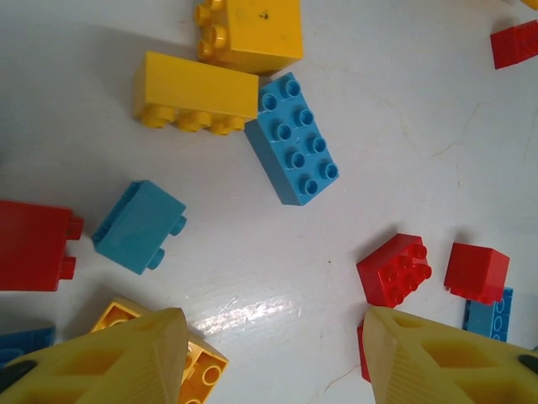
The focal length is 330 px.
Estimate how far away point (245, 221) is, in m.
0.18
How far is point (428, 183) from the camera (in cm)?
26.3
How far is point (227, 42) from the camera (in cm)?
14.1
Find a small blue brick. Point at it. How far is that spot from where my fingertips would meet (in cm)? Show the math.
Where the fingertips would meet: at (275, 324), depth: about 9.4 cm
Small blue brick: at (287, 140), depth: about 16.5 cm
Ahead = object depth - fingertip depth = 16.5 - 9.4 = 7.1 cm
Right of the fingertips: about 0.7 cm
Down from the fingertips: about -6.5 cm
Straight-line distance = sqrt(ahead^2 + right^2 + down^2) = sqrt(7.1^2 + 0.7^2 + (-6.5)^2) = 9.7 cm
